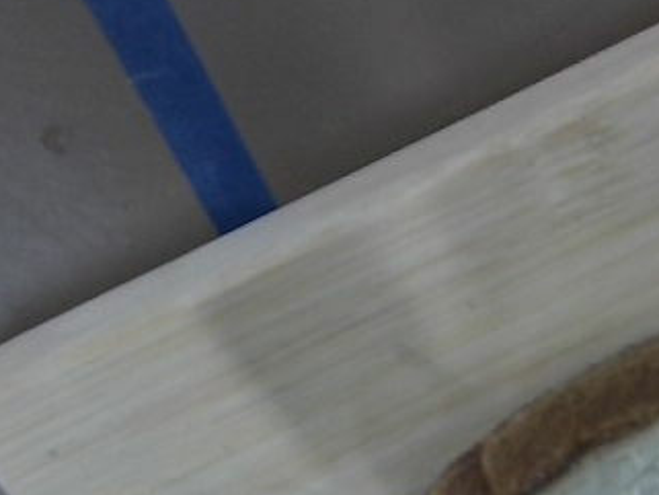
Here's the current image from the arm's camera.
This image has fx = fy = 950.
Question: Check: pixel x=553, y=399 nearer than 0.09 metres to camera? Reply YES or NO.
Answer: NO

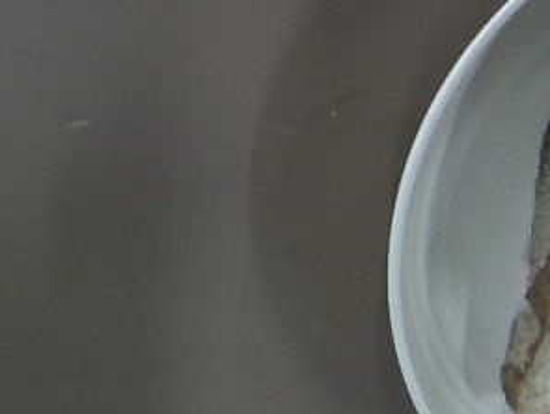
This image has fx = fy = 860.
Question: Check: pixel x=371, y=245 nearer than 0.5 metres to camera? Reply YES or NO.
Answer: YES

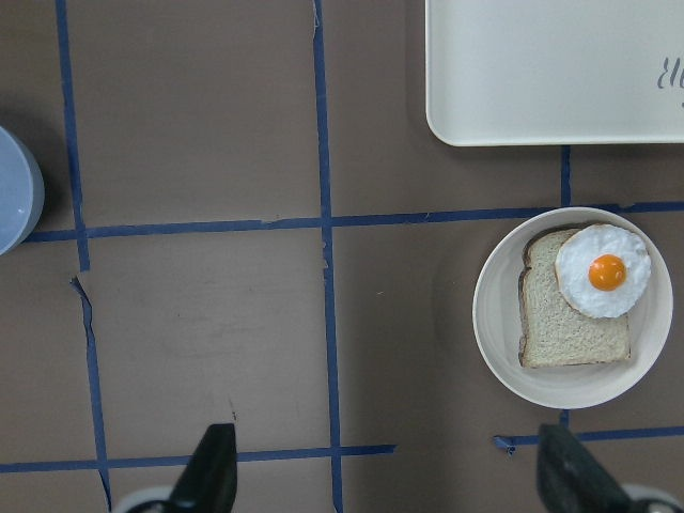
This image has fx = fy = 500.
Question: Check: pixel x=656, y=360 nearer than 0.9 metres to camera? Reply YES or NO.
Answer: YES

